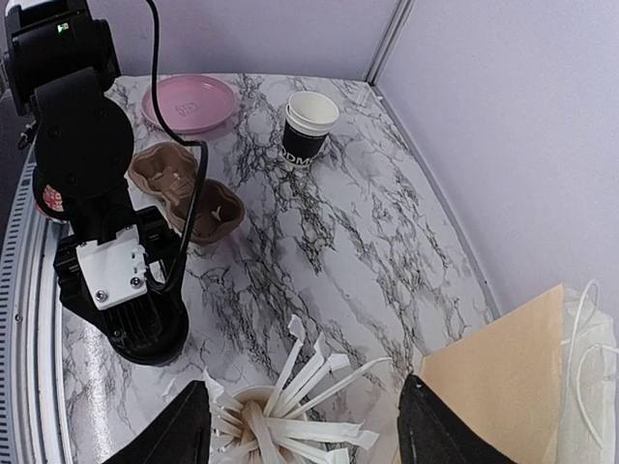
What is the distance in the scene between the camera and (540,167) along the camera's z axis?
46.7 cm

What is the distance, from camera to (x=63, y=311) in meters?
0.372

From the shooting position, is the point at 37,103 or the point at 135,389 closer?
the point at 37,103

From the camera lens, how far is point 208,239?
445mm

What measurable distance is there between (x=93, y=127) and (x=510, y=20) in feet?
2.242

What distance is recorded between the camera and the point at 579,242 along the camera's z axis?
40.3cm

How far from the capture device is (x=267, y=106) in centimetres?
70.5

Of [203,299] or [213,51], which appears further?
[213,51]

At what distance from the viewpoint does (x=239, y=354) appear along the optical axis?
412mm

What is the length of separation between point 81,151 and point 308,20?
2.511 feet

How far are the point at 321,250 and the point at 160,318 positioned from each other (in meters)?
0.297

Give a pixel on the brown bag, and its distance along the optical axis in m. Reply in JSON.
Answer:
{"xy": [503, 377], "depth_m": 0.266}

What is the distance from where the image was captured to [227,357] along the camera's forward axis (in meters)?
0.406

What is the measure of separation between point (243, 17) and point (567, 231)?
0.802 m

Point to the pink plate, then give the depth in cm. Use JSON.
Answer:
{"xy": [189, 101], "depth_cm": 65.0}

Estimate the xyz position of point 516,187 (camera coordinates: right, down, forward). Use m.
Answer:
(0.393, -0.078, 0.520)

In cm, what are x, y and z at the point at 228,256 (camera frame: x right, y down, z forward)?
(-10.8, 4.0, 48.5)

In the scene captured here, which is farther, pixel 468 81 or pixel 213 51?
pixel 213 51

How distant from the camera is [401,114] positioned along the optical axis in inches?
32.17
